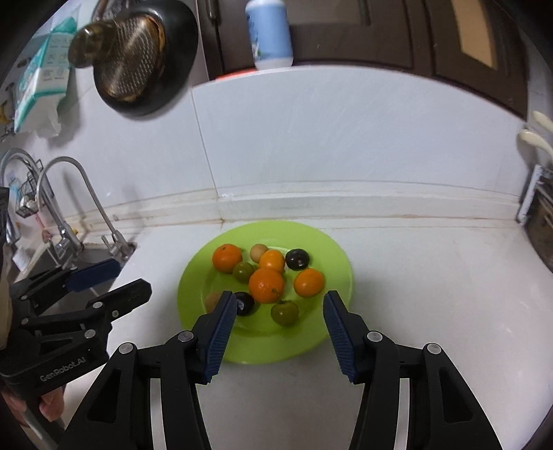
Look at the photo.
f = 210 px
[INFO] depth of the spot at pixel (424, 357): 58mm.
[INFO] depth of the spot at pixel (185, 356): 65mm.
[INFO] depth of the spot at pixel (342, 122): 269mm.
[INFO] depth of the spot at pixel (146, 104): 241mm.
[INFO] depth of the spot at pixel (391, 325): 201mm.
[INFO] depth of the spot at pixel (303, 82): 237mm.
